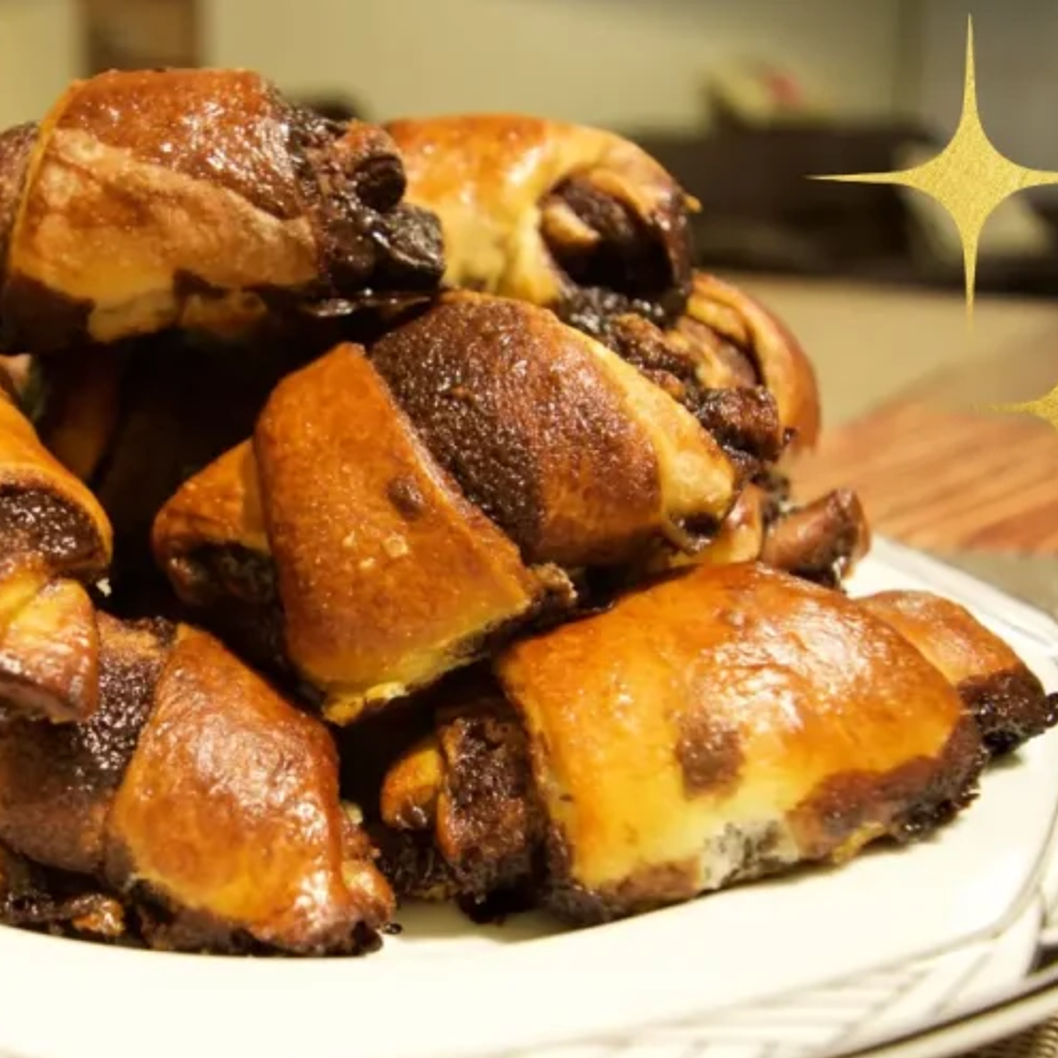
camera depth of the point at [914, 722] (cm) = 33
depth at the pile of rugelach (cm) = 34
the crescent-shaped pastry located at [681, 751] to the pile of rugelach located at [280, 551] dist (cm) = 7
